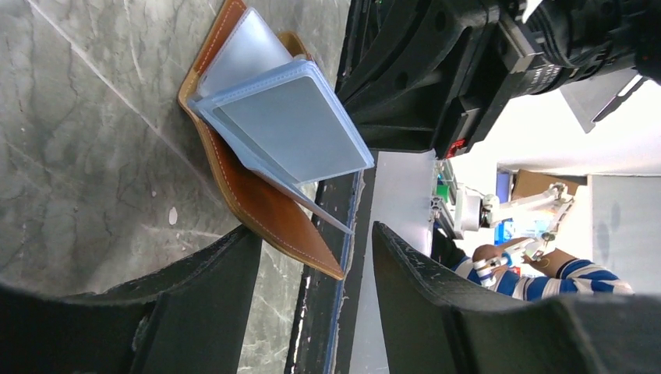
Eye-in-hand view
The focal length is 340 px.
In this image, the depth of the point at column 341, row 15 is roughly 323 millimeters.
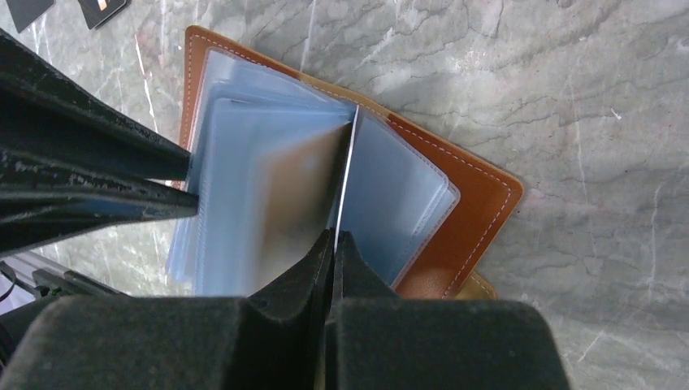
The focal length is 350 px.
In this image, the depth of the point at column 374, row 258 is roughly 136 millimeters.
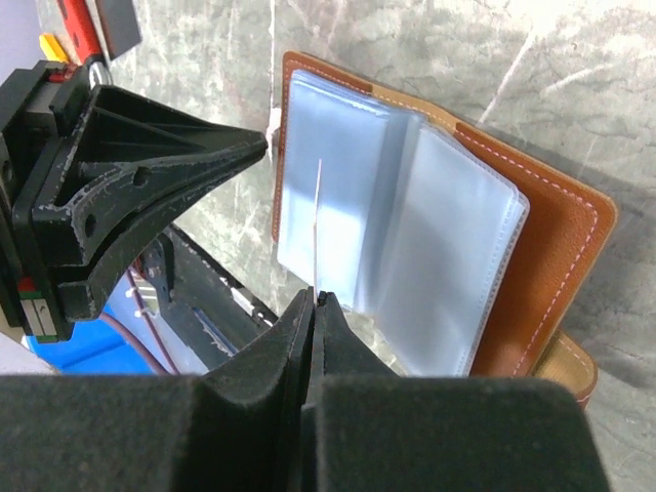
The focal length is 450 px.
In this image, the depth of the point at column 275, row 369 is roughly 82 millimeters.
